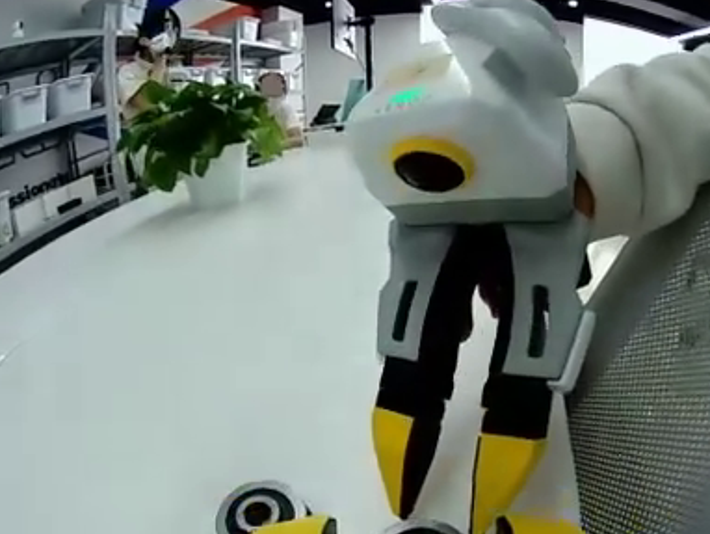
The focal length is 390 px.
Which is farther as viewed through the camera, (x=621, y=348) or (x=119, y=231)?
(x=119, y=231)

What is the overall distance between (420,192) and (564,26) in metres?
5.999

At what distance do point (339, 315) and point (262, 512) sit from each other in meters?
0.198

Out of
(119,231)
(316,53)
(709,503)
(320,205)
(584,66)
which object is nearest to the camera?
(709,503)

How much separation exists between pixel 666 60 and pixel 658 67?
1.1cm

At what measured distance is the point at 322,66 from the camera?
204.51 inches

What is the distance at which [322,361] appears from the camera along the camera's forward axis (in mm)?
269

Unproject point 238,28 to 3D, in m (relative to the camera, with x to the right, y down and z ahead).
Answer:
(-1.125, -2.141, 2.952)

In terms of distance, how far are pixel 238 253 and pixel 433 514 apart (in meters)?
0.424

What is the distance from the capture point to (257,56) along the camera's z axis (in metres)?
3.832

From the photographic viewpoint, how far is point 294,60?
4.257 m

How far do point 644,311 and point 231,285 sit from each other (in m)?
0.380

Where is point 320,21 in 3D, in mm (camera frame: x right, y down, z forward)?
(-684, -3621, 4985)

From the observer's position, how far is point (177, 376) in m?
0.271

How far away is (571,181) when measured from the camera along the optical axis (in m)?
0.129

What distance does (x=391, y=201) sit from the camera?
15.6 centimetres

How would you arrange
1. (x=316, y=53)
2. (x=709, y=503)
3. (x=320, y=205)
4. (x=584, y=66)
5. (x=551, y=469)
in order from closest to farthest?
1. (x=709, y=503)
2. (x=551, y=469)
3. (x=320, y=205)
4. (x=584, y=66)
5. (x=316, y=53)

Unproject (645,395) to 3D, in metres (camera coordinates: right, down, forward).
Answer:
(0.155, 0.064, 0.161)

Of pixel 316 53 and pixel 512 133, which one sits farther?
pixel 316 53

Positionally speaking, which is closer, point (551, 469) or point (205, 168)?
point (551, 469)

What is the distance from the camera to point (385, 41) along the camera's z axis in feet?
16.557

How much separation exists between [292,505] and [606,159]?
23.7cm

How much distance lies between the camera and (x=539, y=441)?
0.387 ft
